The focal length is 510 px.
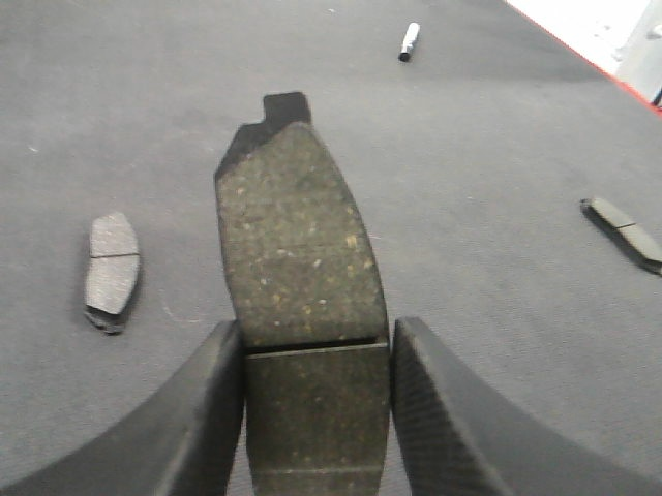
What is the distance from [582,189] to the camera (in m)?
0.613

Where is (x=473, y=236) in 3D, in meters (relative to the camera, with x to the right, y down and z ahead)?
(0.154, 0.010, 0.508)

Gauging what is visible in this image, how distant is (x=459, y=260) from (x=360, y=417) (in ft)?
1.209

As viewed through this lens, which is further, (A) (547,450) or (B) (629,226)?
(B) (629,226)

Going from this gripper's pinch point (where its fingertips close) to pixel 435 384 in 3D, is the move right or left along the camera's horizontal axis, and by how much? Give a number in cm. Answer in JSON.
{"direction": "right", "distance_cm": 2.0}

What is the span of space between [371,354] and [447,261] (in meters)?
0.367

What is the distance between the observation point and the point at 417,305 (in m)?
0.427

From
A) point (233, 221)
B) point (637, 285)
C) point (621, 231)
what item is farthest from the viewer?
point (621, 231)

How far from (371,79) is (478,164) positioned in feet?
0.699

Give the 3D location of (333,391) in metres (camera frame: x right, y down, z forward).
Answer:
(0.004, 0.041, 0.126)

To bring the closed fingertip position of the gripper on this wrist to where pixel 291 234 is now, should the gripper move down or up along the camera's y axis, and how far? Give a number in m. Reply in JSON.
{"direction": "up", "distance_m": 0.028}

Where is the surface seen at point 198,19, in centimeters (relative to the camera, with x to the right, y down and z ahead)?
(-17.5, -30.4, 75.7)

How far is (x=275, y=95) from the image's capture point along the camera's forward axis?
0.471 feet

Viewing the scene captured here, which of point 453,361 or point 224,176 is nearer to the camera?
point 453,361

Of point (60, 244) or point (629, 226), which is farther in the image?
point (629, 226)

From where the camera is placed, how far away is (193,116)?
1.856ft

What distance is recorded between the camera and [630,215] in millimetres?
593

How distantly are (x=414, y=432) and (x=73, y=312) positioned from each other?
1.044 ft

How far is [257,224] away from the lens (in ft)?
0.419

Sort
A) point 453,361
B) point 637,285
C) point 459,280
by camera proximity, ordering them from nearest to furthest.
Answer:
point 453,361 < point 459,280 < point 637,285

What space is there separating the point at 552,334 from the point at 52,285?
15.56 inches

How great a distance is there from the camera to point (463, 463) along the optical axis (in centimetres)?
7.1

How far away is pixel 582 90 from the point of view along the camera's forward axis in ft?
2.776

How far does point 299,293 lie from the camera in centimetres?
12.5

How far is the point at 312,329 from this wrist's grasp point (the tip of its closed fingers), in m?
0.006

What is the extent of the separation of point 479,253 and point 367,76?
0.350 m

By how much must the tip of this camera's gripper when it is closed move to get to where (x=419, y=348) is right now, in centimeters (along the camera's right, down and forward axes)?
(2.0, -0.6, -2.0)
